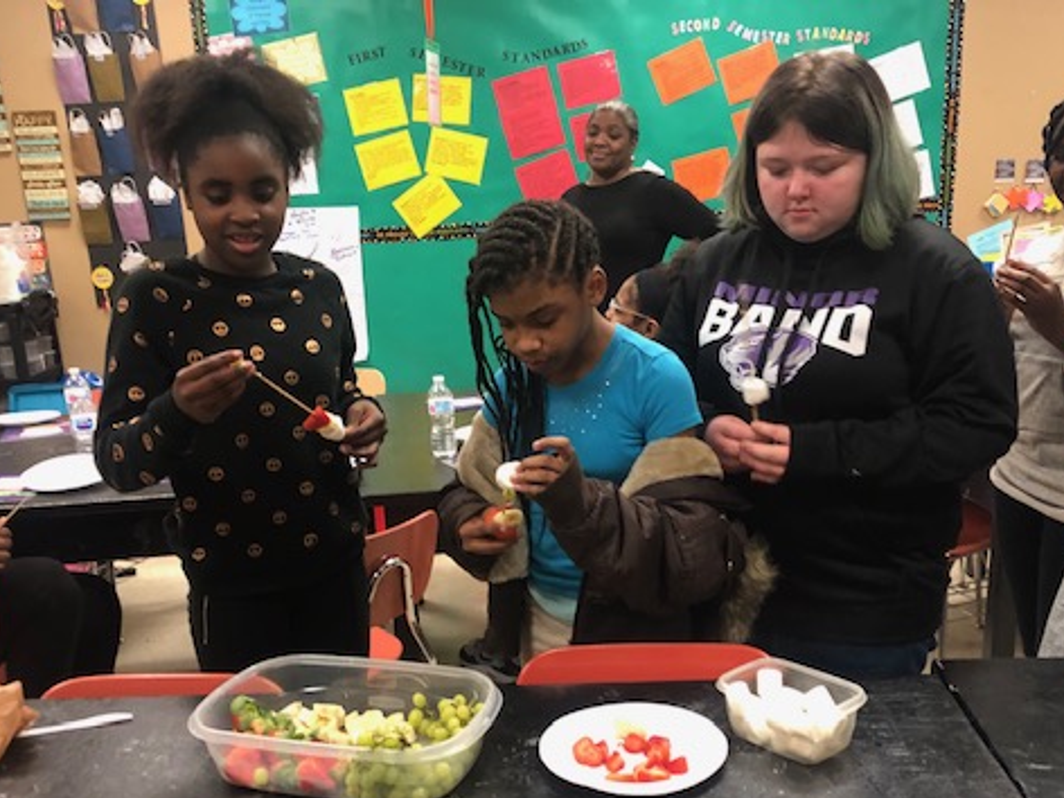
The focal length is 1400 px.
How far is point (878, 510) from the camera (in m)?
1.927
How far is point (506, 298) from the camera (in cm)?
187.0
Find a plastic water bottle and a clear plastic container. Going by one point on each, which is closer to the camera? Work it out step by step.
Plastic water bottle: at (442, 420), depth ≈ 322.8 cm
Clear plastic container: at (346, 758), depth ≈ 157.0 cm
Depths: 157.0 < 322.8
Closer: clear plastic container
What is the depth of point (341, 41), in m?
4.346
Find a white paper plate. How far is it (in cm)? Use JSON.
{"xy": [652, 724], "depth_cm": 170.2}
